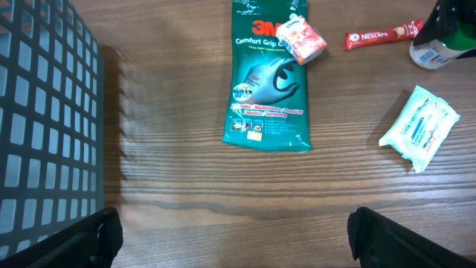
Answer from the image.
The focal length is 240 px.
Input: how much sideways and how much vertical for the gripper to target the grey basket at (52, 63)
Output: 21 cm left, then 3 cm up.
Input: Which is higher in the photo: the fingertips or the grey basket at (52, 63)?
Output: The grey basket at (52, 63).
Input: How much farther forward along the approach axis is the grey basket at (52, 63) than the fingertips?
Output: Approx. 20 cm.
